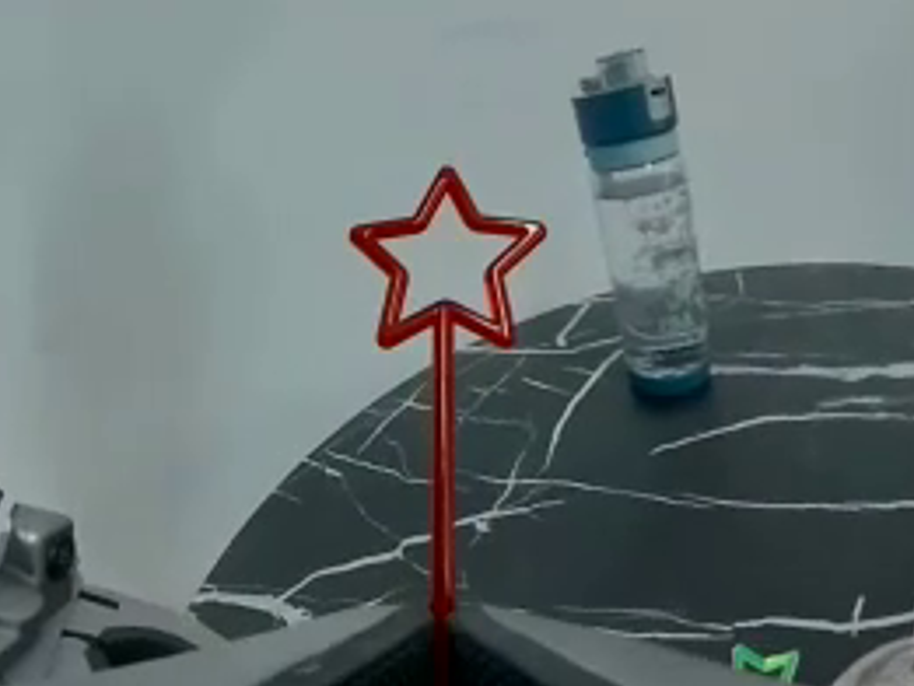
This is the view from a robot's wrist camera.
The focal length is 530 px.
Judging by the image, how wide do you think the bottle at 621,106 is? Give it in cm. Around 6 cm across.
